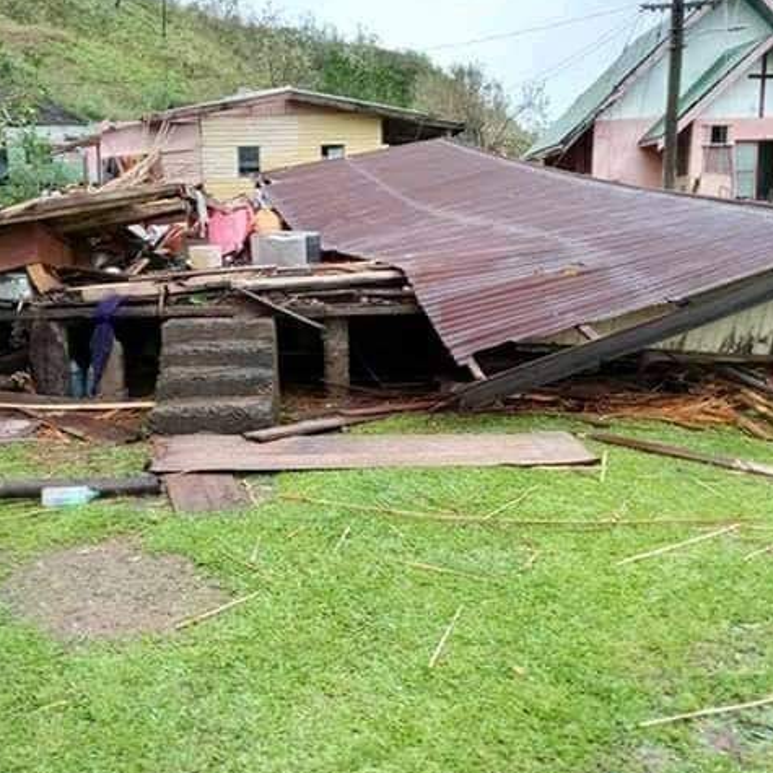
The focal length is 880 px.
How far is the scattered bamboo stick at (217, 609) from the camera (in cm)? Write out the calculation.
Edge pixels: (175, 628), (258, 593)
True size: about 30.8 cm
Apparent size = sqrt((258 - 175)^2 + (628 - 593)^2) = 90 px
Depth = focal length * true size / apparent size = 880 * 30.8 / 90 = 301.2 cm
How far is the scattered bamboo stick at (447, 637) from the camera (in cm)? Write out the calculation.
Edge pixels: (461, 605), (428, 668)
True size: about 22.9 cm
Apparent size = sqrt((461 - 428)^2 + (668 - 605)^2) = 71 px
Depth = focal length * true size / apparent size = 880 * 22.9 / 71 = 283.8 cm
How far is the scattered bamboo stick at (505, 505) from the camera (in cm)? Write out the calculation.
Edge pixels: (487, 518), (535, 489)
True size: about 25.2 cm
Apparent size = sqrt((535 - 487)^2 + (518 - 489)^2) = 56 px
Depth = focal length * true size / apparent size = 880 * 25.2 / 56 = 396.0 cm
